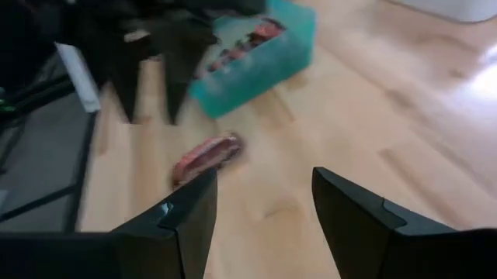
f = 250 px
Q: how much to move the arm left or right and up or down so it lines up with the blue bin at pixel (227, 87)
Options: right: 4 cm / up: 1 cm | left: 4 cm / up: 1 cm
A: left: 4 cm / up: 1 cm
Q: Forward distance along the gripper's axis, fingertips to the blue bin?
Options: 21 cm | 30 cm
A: 21 cm
